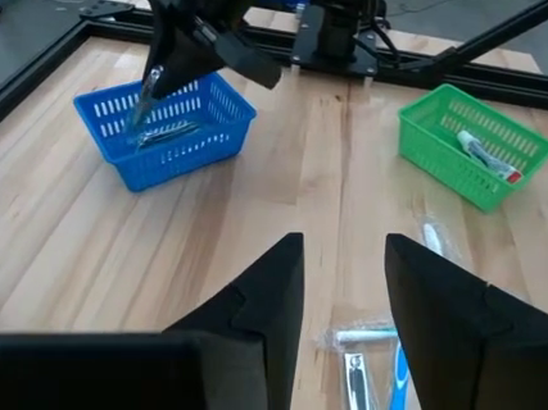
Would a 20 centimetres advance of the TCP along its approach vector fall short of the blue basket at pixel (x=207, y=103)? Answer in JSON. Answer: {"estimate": true}
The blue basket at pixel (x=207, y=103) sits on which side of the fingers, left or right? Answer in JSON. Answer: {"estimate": "left"}
